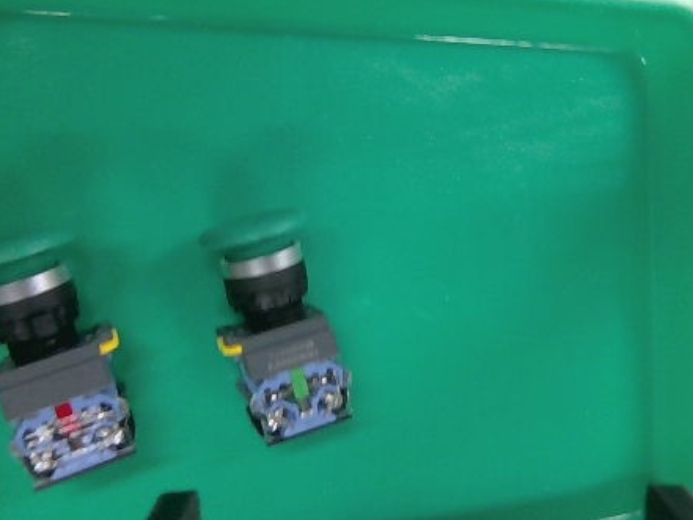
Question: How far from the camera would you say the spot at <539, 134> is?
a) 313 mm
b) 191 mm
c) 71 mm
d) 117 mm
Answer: a

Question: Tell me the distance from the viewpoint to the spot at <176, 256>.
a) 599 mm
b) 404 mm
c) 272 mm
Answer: c

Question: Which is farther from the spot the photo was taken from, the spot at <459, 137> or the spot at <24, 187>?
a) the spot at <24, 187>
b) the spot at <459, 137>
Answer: b

